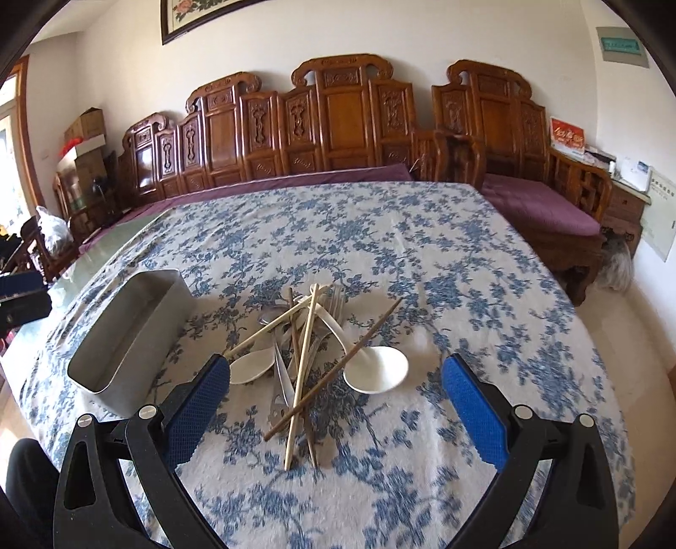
What's the spatial distance between the surface at (246, 191) and the surface at (400, 491)? Round it. approx 124 cm
What's the spatial distance between the surface at (313, 490) and the surface at (235, 91)? Round it. approx 164 cm
What's the spatial distance between the surface at (342, 148) and the surface at (490, 399)? Round it. approx 133 cm
What distance is the surface at (342, 148) from the camera at? Round it. Roughly 118 cm.
What's the distance to the surface at (400, 491) from the camera position? Round it. It's 14 cm away.
If you measured from the camera, would the surface at (490, 399) or the surface at (439, 449) be closer? The surface at (490, 399), I think.
